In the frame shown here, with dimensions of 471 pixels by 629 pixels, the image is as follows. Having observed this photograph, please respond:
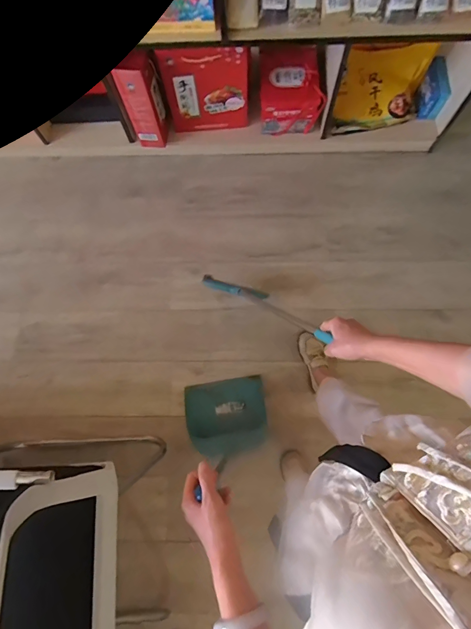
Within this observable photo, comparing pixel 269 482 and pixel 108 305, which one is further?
pixel 108 305

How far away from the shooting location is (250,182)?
164.4 centimetres

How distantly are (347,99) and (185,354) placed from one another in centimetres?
128.8

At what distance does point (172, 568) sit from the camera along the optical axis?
1.19 metres

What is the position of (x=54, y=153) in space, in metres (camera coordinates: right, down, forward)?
(-0.813, -0.723, 1.603)

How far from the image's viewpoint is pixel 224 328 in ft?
4.55

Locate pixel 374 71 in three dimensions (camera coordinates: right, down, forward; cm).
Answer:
(60.4, -105.3, 154.5)

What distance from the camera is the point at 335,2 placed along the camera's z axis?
1.10m

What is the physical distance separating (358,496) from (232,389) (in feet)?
3.02

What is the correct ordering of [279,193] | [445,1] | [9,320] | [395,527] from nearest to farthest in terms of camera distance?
1. [395,527]
2. [445,1]
3. [9,320]
4. [279,193]

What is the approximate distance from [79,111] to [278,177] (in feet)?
3.04

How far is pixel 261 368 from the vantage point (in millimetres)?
1326

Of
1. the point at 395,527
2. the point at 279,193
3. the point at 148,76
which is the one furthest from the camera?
the point at 279,193

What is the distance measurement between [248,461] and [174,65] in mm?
1431

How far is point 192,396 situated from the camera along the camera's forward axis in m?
1.28

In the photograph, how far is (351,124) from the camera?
1556 millimetres

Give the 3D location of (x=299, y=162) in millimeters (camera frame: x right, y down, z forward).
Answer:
(297, -703, 1653)

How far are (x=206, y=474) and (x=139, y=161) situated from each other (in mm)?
1487

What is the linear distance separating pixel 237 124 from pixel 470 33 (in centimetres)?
85.3

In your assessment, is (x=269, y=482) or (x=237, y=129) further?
(x=237, y=129)

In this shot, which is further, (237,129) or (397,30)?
(237,129)

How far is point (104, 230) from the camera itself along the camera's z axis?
1.45m

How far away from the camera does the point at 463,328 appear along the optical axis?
5.172ft
